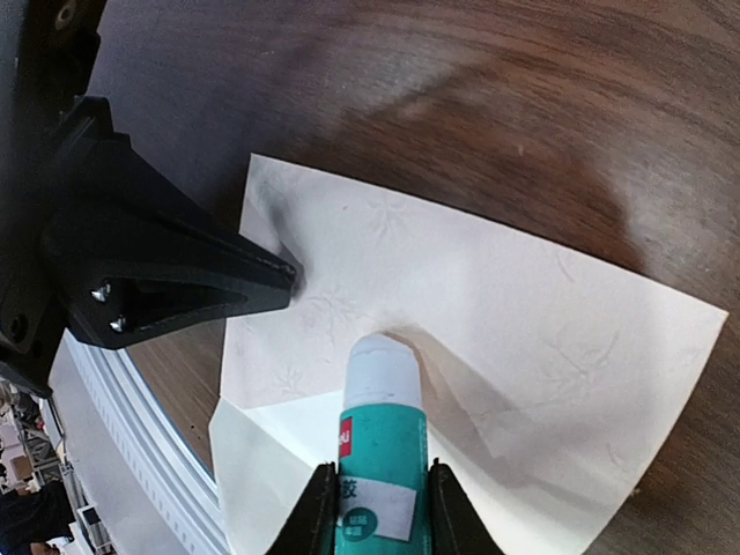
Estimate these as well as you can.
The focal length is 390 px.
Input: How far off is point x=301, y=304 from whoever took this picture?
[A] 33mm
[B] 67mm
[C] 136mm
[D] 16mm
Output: C
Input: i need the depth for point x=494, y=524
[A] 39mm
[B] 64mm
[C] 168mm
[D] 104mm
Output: D
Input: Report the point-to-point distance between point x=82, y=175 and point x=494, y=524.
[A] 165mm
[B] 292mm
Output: A
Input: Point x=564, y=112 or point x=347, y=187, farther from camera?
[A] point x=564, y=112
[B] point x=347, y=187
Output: B
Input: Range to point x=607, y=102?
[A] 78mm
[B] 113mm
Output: A
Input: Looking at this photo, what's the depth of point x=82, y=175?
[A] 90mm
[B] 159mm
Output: A
